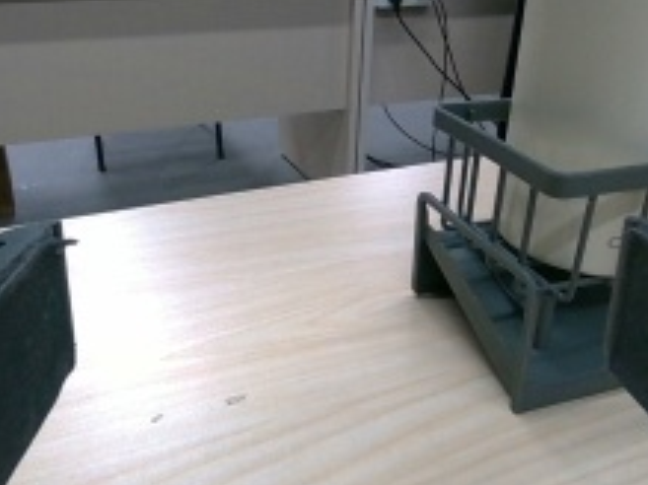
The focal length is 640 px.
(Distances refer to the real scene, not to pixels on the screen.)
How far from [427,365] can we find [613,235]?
0.321ft

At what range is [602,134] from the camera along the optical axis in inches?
9.63

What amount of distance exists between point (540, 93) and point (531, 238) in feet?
0.20

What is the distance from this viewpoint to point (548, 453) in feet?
0.83

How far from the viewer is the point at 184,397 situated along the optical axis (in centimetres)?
27.3

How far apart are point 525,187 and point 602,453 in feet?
0.35

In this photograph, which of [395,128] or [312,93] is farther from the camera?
[395,128]

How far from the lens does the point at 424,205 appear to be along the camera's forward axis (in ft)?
1.04

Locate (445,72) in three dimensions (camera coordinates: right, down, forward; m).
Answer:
(0.337, -0.478, 1.792)

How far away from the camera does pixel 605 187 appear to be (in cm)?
23.1

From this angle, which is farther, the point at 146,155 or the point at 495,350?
the point at 146,155

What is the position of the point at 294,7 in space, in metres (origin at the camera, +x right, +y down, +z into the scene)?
(-0.074, -0.579, 1.544)

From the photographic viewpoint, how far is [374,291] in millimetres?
355

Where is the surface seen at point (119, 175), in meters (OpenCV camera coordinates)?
(-0.703, -0.229, 2.162)

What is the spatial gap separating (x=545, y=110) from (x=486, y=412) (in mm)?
125

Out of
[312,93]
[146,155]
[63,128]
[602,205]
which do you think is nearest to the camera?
[602,205]

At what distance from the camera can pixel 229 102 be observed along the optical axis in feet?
5.22

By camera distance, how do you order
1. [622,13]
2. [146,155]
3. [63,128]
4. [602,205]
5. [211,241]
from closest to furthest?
[622,13], [602,205], [211,241], [63,128], [146,155]

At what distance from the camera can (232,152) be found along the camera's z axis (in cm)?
237.6

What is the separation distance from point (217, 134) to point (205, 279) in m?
2.08

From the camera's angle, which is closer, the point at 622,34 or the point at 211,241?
the point at 622,34

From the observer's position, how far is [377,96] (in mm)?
1773

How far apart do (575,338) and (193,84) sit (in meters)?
1.39
